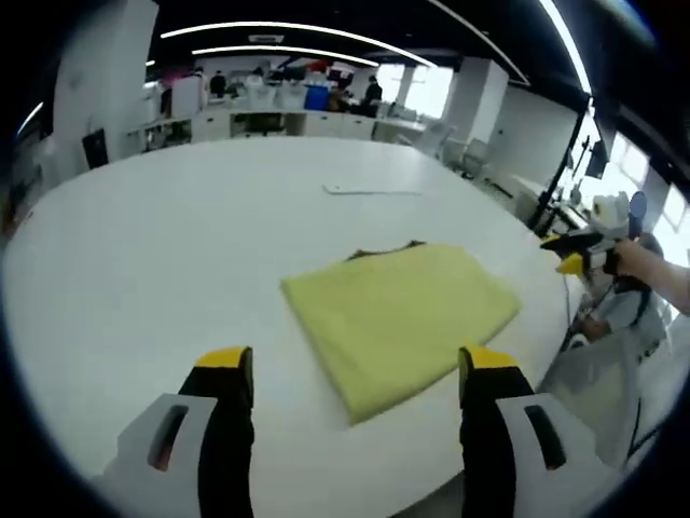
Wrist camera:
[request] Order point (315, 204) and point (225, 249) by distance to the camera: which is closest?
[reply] point (225, 249)
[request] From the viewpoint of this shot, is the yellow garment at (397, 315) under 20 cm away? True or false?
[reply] false
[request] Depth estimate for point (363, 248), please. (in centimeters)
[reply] 39.7 cm
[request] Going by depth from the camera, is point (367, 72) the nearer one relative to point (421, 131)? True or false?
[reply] false
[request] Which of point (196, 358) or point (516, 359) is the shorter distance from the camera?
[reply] point (196, 358)
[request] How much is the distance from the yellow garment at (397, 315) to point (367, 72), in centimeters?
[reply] 919.1 cm
